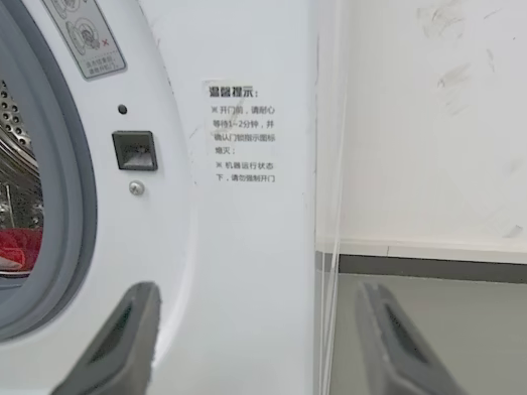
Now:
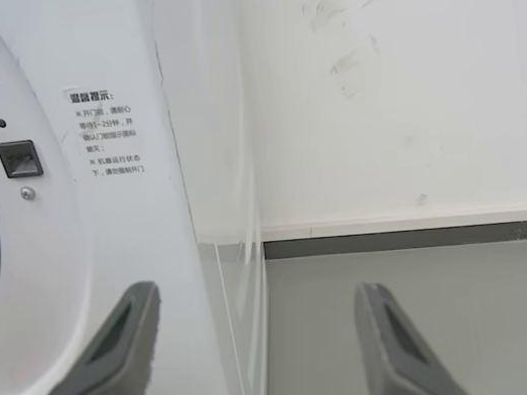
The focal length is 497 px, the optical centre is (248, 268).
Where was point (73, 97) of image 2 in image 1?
[212, 90]
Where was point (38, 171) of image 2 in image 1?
[152, 166]
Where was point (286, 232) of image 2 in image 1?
[363, 247]
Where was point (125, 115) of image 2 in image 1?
[267, 117]
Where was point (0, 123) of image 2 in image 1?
[121, 109]
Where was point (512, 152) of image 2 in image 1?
out of view
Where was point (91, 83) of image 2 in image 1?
[235, 77]
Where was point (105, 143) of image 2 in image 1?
[237, 146]
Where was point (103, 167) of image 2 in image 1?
[229, 172]
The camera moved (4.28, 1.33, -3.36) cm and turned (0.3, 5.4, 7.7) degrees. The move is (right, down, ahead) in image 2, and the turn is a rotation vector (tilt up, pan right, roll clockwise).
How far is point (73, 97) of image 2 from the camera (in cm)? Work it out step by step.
In image 1: (212, 90)
Lens distortion: small
Without the rotation = (212, 90) rotated by (-0.3, -5.4, -7.7) degrees = (141, 100)
Parallax in x = 141 - 73 = 68 px
Pixels from centre = 141 - 248 = -107 px
Depth = (focal length * move right - pixels from centre * move ahead) / parallax = (497 * 4.28 - (-107) * (-3.36)) / 68 = (2127.16 - 359.52) / 68 = 1767.64 / 68 = 26.0 cm
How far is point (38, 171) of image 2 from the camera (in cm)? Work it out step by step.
In image 1: (152, 166)
Lens distortion: small
Without the rotation = (152, 166) rotated by (-0.3, -5.4, -7.7) degrees = (90, 184)
Parallax in x = 90 - 38 = 52 px
Pixels from centre = 90 - 248 = -158 px
Depth = (focal length * move right - pixels from centre * move ahead) / parallax = (497 * 4.28 - (-158) * (-3.36)) / 52 = (2127.16 - 530.88) / 52 = 1596.28 / 52 = 30.7 cm
